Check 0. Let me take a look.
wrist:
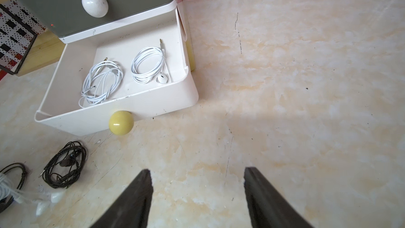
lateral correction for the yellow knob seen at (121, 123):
Left: 9.3 centimeters.
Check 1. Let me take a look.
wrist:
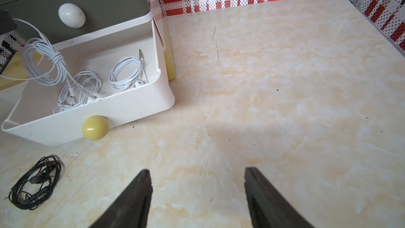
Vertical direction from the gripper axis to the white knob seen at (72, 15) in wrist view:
Up.
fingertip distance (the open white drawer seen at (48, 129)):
21.2 centimeters.
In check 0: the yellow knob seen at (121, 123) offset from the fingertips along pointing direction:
8.6 centimeters.
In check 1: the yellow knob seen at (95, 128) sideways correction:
Left: 12.4 centimeters.
